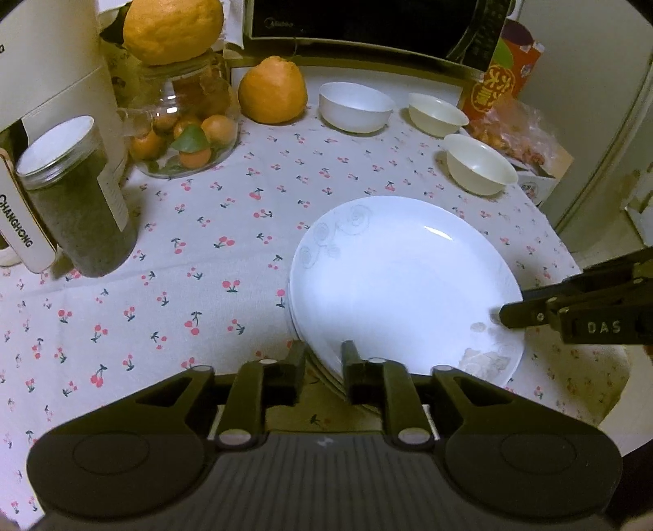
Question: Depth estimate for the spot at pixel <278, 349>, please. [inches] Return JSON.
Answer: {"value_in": 7.8}

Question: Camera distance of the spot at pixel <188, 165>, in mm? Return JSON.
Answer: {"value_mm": 278}

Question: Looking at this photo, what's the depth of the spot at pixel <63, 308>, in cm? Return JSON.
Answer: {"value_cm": 18.3}

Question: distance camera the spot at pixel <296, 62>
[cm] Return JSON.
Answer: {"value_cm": 38.7}

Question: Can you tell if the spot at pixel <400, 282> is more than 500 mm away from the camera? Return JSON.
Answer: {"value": false}

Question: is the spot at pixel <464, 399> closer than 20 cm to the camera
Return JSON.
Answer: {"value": true}

